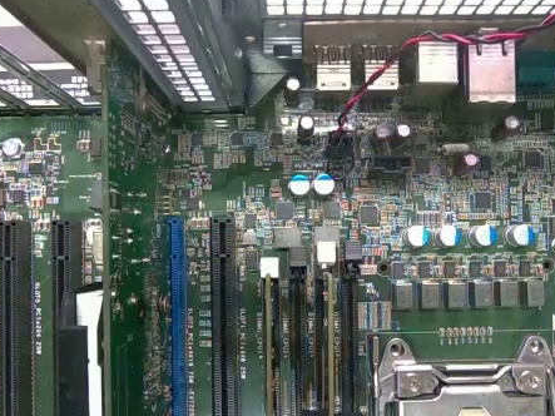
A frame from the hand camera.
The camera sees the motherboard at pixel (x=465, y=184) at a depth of 19.8 centimeters.
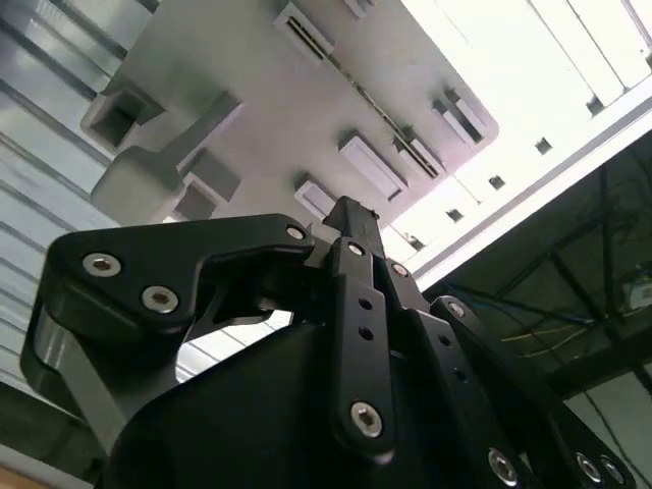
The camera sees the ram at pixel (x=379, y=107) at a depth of 27.5 centimeters.
